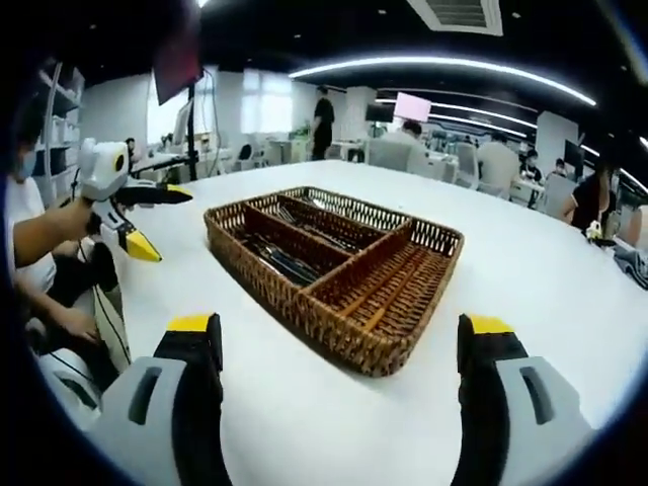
Input: How far is the surface at (339, 410) from the surface at (251, 276)?
(A) 18.0 centimetres
(B) 38.4 centimetres
Output: (A) 18.0 centimetres
Input: Can you tell if the surface at (228, 215) is more than 70 centimetres away from the camera?
(A) Yes
(B) No
Output: (B) No
Input: Can you tell how far the surface at (251, 276) is from the camera?
(A) 14.4 centimetres
(B) 24.4 centimetres
(C) 8.4 centimetres
Output: (B) 24.4 centimetres
